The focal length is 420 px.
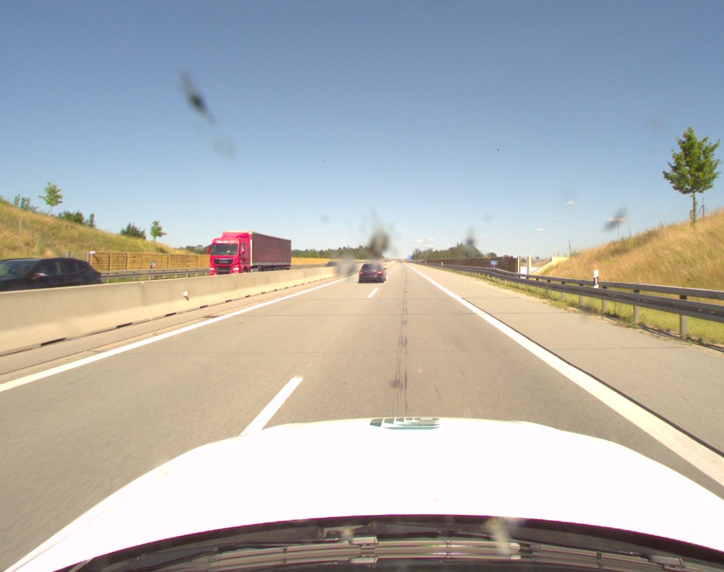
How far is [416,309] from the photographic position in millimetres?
12883

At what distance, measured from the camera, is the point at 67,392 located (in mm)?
5396

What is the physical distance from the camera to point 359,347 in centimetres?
743

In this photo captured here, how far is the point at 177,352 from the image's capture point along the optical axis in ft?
25.0

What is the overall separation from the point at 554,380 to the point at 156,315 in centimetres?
1029

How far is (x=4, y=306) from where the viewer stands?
774cm

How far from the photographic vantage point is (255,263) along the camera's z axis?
38.4 m

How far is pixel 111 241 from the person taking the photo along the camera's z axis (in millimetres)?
45661

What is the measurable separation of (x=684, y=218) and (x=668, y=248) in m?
4.62

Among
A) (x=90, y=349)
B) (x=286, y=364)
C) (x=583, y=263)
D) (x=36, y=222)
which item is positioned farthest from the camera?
(x=36, y=222)

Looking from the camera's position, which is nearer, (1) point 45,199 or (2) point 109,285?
(2) point 109,285

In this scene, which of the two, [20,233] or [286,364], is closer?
[286,364]

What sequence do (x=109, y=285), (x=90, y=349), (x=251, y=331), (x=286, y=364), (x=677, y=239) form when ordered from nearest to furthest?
(x=286, y=364), (x=90, y=349), (x=251, y=331), (x=109, y=285), (x=677, y=239)

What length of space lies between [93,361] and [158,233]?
48142 mm

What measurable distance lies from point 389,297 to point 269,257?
26.6m

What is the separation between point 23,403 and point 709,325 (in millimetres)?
13585

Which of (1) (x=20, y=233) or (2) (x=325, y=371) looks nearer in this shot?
(2) (x=325, y=371)

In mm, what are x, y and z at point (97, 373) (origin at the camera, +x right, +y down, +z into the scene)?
(-3564, 1154, 6217)

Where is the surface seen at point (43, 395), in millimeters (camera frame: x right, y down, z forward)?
(-3618, 1220, 5320)

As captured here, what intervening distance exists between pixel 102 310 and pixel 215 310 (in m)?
4.09

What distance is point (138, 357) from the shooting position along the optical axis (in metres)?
7.28

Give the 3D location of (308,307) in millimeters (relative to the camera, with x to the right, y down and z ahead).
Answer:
(-1658, 660, 14088)

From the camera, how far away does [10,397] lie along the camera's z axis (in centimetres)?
534
